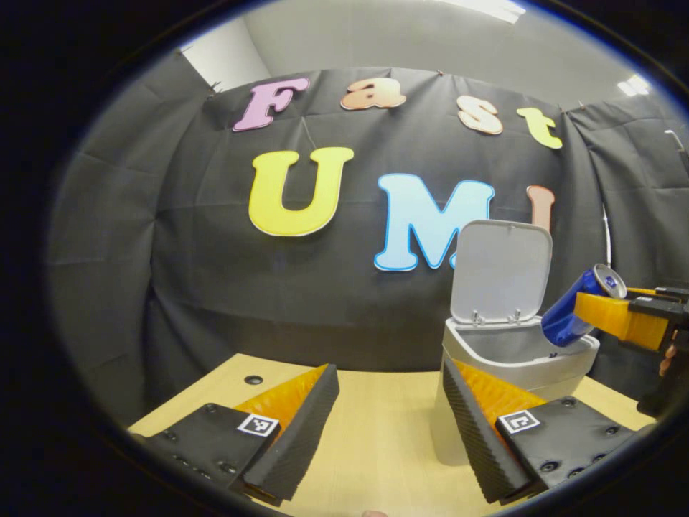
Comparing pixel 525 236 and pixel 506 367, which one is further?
pixel 525 236

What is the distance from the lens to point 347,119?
68.9 centimetres

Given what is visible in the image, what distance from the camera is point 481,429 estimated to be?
0.052 metres

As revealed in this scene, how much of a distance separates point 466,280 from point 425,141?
57.0 cm

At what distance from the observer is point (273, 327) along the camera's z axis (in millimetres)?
723

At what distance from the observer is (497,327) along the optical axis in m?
0.355

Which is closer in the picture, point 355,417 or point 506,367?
point 506,367

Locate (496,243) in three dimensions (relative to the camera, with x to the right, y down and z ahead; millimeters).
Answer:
(289, -36, 371)

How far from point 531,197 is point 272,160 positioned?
3.088ft

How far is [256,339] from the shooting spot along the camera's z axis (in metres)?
0.737

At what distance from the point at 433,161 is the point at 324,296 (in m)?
0.607

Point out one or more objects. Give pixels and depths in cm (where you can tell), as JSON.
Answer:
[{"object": "wooden desktop", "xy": [367, 430], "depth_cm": 37.6}, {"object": "bin", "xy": [514, 362]}, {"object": "can", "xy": [574, 310]}]

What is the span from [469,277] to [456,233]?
0.967 ft

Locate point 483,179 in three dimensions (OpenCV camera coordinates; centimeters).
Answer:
(45.5, -31.2, 63.0)

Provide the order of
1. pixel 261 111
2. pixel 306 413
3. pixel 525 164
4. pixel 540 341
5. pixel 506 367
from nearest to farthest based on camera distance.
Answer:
pixel 306 413
pixel 506 367
pixel 540 341
pixel 525 164
pixel 261 111

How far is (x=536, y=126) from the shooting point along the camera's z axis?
57.9cm

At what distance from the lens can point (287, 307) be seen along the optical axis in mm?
712

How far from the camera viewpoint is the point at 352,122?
2.253 feet
